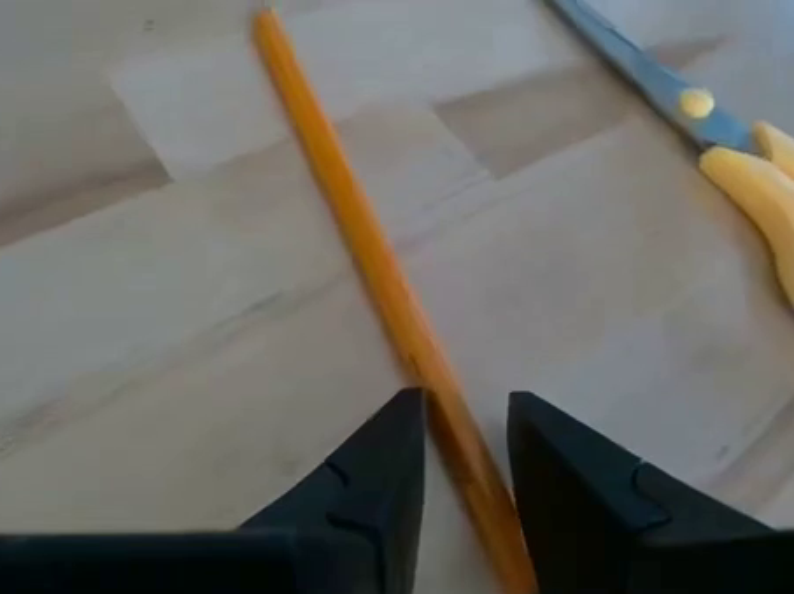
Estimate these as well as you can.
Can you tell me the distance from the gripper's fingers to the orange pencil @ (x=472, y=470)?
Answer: It measures 1.0 centimeters.
